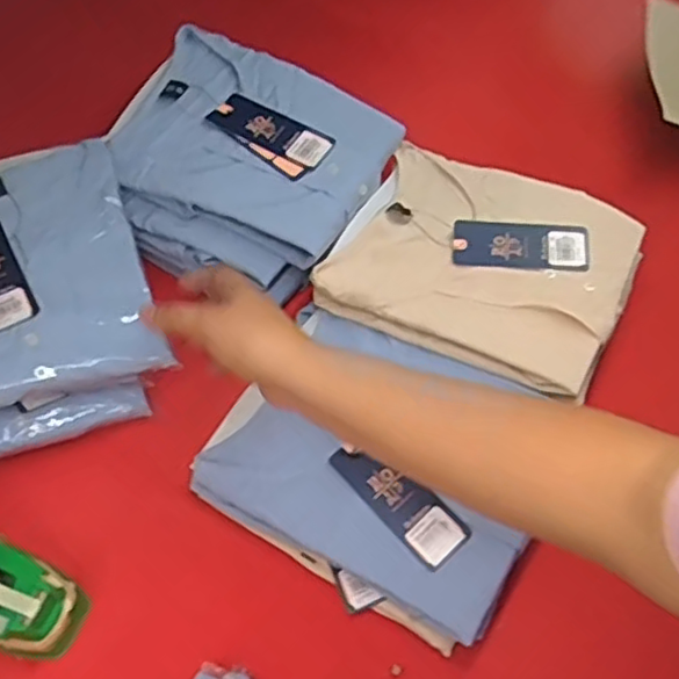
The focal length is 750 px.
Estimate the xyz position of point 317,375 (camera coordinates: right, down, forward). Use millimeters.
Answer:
(-14, 23, 484)

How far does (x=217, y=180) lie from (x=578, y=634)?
49.5cm

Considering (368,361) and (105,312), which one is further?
(105,312)

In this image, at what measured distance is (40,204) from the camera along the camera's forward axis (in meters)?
0.675

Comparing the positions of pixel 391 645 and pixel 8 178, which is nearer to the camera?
pixel 391 645

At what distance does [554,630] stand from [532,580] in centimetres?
4.1

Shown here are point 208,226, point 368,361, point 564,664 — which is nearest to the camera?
point 368,361

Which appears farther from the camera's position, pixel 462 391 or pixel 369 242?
pixel 369 242

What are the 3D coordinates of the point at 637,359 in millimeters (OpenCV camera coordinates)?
(329, 22, 827)

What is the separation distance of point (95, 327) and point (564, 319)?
39.4 centimetres

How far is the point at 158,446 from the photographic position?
2.129 feet

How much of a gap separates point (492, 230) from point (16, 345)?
42.4 centimetres

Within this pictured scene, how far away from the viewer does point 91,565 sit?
1.995ft

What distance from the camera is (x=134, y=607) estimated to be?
59.9cm

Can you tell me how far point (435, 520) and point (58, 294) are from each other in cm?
35.7

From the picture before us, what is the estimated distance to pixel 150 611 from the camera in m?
0.600

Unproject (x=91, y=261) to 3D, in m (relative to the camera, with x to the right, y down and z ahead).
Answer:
(-0.214, -0.067, 0.647)

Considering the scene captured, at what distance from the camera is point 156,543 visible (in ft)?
2.029

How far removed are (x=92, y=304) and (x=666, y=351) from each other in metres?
0.599

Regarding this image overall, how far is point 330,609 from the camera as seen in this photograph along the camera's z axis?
602 millimetres

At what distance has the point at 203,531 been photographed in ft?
2.047

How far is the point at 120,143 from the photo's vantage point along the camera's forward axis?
73.7 cm

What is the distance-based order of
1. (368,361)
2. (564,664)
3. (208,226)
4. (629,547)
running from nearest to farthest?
(629,547) < (368,361) < (564,664) < (208,226)
